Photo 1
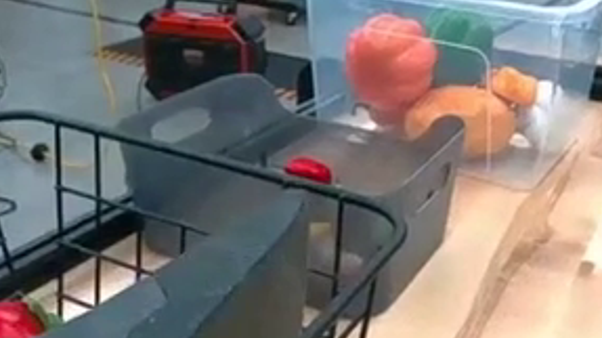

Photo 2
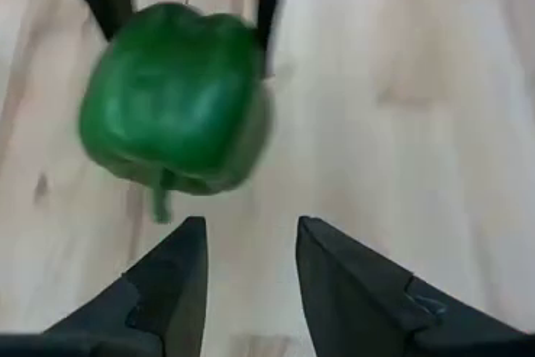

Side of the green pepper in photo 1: right.
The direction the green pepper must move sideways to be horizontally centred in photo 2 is right.
